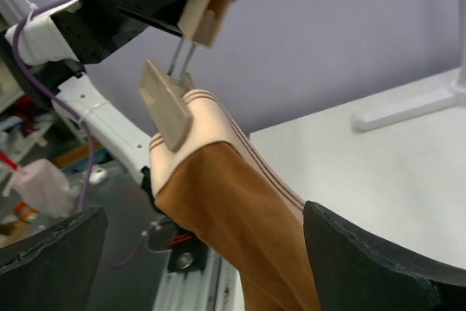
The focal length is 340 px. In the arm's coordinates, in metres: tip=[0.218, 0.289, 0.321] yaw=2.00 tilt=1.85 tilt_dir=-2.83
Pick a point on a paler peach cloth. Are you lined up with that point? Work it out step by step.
Paler peach cloth: at (215, 185)
Spot straight below the gripper: (203, 210)
Gap right in the picture ≈ 0.010 m
Gap up in the picture ≈ 0.000 m
Picture right, in the arm's axes = (cos(yaw), sin(yaw)) = (cos(2.00), sin(2.00)) = (-0.416, 0.909)
Picture up, in the arm's axes = (-sin(yaw), cos(yaw)) = (-0.909, -0.416)
Move = gap right × picture right + gap up × picture up = 0.010 × (-0.416, 0.909) + 0.000 × (-0.909, -0.416) = (-0.004, 0.009) m
New position = tip + move = (0.218, 0.289) + (-0.004, 0.009) = (0.214, 0.298) m
Length of the move = √((-0.004)² + 0.009²) = 0.010 m
Lined up (within 0.02 m)? 0.010 < 0.02, so yes
